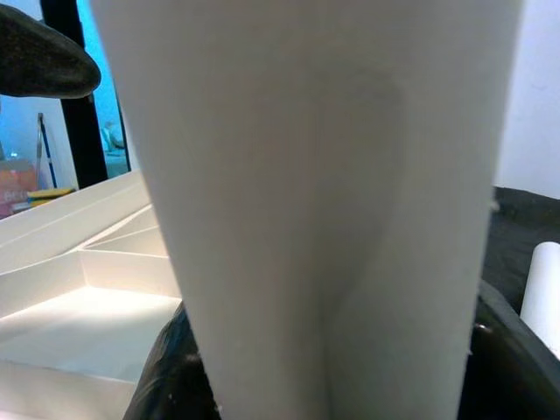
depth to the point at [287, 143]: 1.7 inches
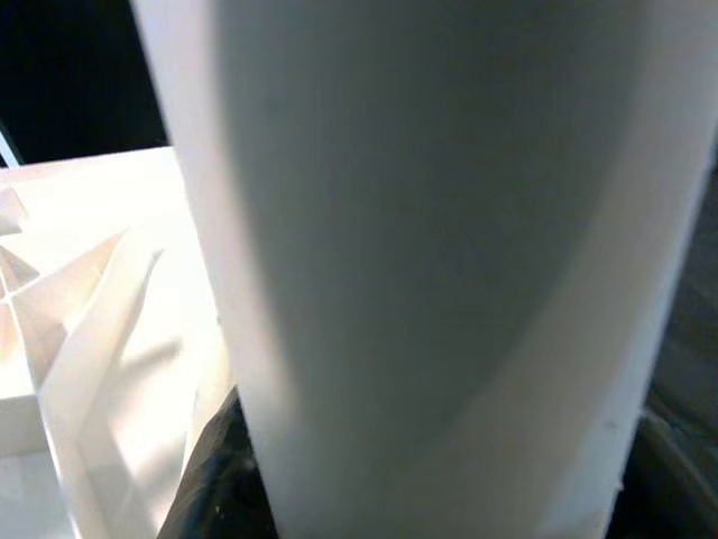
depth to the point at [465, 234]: 1.7 inches
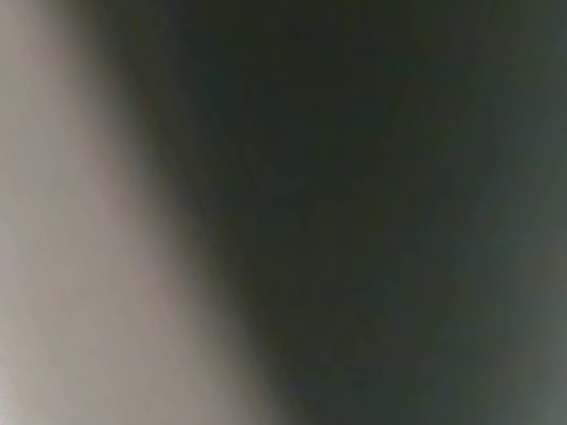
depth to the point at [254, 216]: 1.9 inches
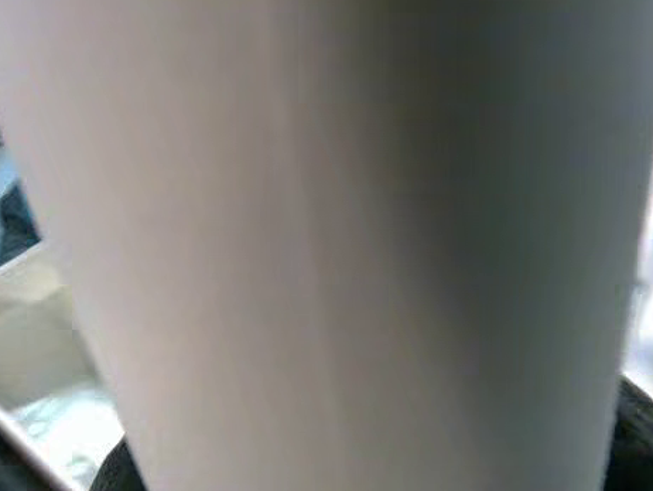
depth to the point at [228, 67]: 1.5 inches
